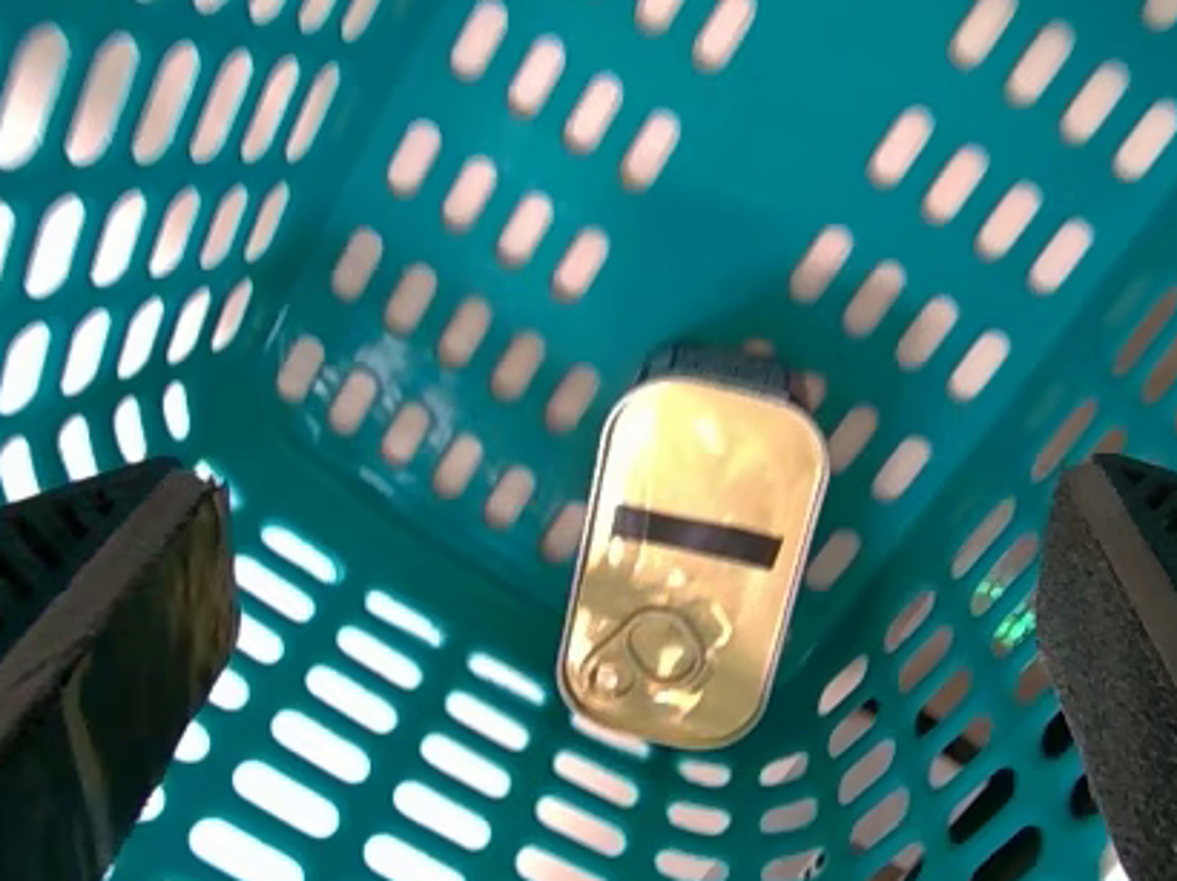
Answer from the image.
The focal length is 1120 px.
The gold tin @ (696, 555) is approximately 6 cm in width.
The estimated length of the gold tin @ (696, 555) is 11 cm.
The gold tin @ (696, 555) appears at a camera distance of 28 cm.
